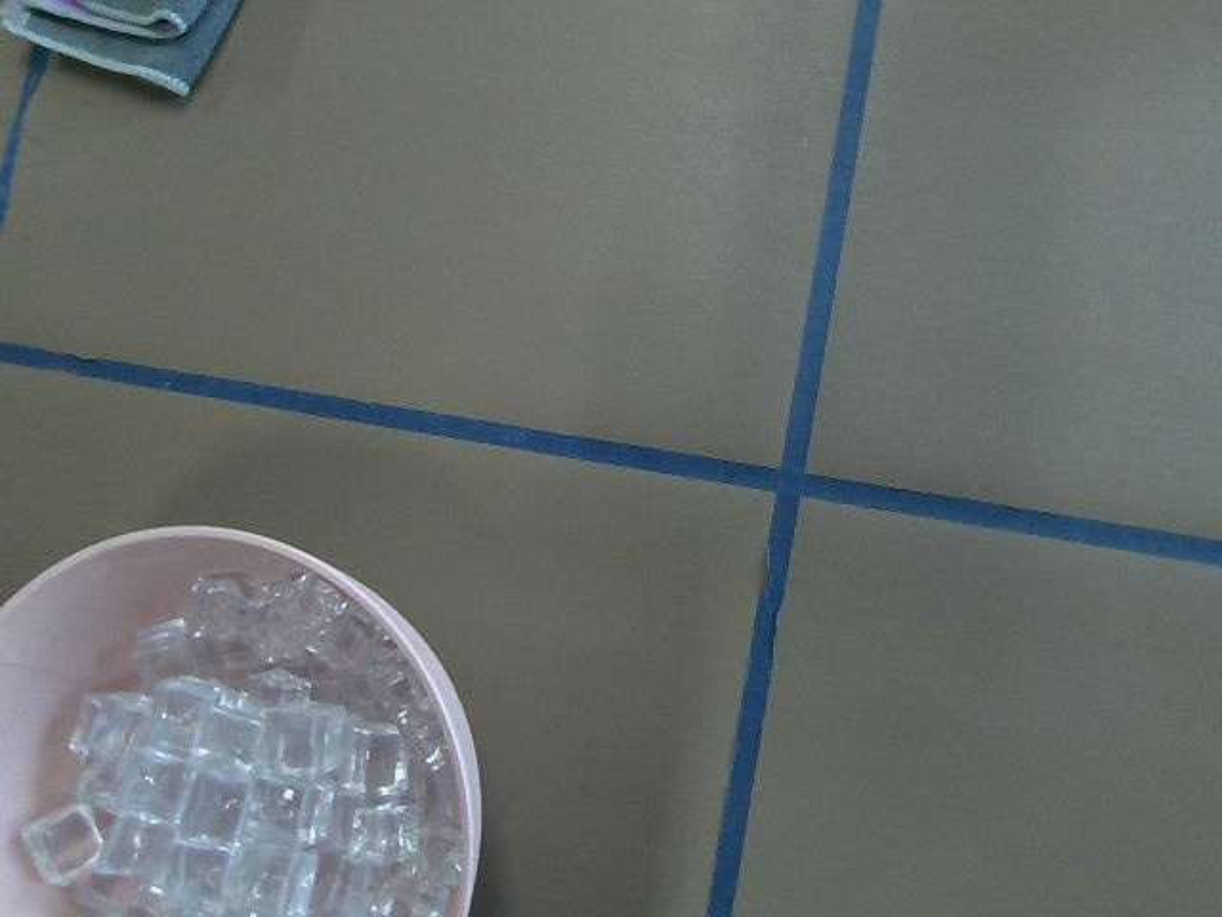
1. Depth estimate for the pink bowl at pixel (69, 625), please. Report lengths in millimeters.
Around 330 millimeters.
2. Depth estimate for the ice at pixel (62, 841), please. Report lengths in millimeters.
Around 336 millimeters.
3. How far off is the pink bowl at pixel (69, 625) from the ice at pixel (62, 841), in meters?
Around 0.084 meters.
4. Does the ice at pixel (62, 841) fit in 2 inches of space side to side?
Yes.
